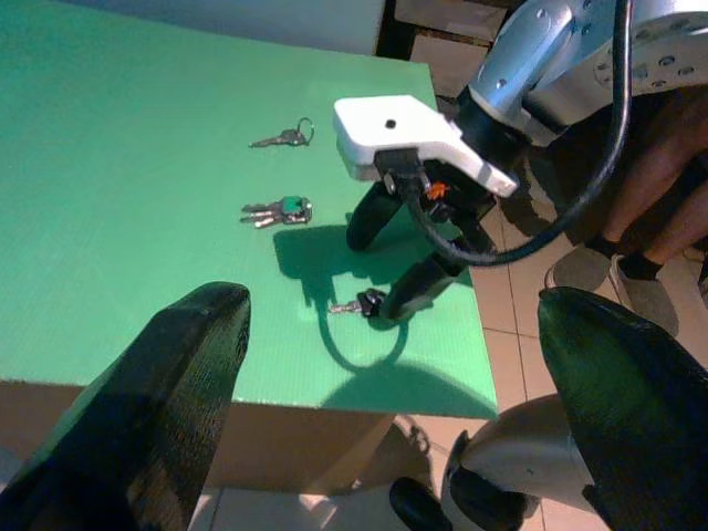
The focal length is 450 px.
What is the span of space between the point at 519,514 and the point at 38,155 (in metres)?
0.542

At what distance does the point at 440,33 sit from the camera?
944mm

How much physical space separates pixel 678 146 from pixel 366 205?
104.7cm

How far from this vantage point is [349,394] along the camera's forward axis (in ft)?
0.892

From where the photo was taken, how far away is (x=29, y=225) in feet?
0.977

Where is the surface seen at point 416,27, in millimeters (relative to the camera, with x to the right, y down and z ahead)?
(119, -525, 937)

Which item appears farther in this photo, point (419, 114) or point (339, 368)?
point (339, 368)

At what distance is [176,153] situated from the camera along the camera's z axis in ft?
1.228

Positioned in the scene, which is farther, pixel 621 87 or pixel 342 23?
pixel 342 23

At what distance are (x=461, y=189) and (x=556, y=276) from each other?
3.111ft

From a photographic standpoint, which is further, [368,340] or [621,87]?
[368,340]

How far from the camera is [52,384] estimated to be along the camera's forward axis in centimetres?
23.9

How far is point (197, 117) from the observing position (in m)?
0.412

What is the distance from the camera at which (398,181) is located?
20.8 centimetres

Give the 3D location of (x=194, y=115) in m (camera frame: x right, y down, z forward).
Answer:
(-0.155, -0.148, 0.412)

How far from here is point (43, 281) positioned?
0.897 ft

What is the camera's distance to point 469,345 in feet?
1.028

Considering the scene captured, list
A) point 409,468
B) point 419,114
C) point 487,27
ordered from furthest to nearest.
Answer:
point 487,27
point 409,468
point 419,114

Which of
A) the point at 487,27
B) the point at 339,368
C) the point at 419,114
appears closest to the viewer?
the point at 419,114

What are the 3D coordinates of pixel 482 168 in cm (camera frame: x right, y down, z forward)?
(6.7, -5.7, 24.1)

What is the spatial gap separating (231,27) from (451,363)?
0.498m

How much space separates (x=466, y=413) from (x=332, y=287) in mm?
123
